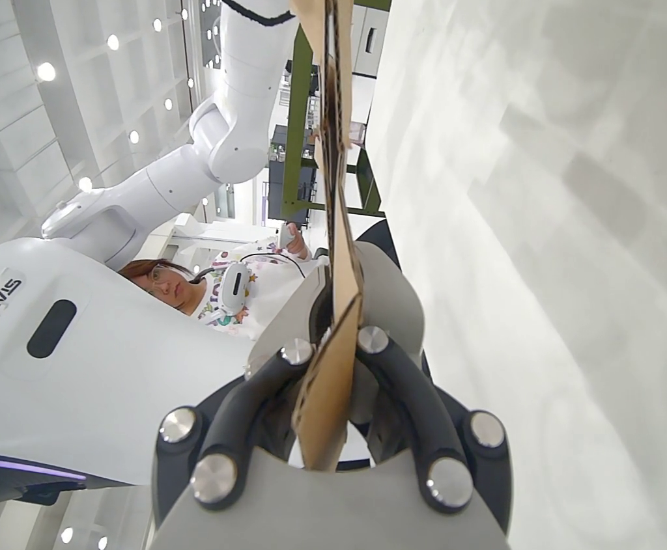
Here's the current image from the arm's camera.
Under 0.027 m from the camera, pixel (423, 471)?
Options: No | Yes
No
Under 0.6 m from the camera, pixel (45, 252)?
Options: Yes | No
Yes
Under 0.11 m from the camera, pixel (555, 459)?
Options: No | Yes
No
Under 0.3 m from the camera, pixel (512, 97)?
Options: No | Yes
Yes
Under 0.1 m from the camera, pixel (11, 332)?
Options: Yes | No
No
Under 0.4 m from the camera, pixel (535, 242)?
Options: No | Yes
Yes
